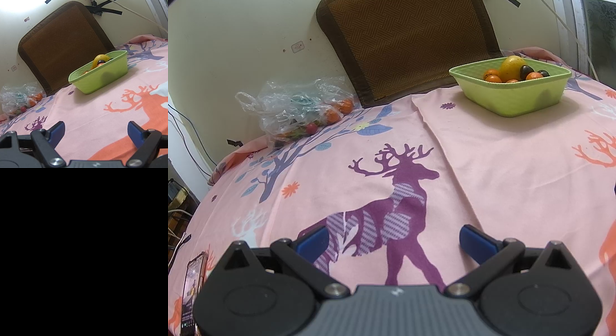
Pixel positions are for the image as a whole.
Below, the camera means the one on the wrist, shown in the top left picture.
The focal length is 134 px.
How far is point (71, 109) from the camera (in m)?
0.311
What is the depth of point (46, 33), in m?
0.534
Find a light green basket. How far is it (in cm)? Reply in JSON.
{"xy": [107, 77], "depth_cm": 32.9}
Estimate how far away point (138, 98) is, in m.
0.216
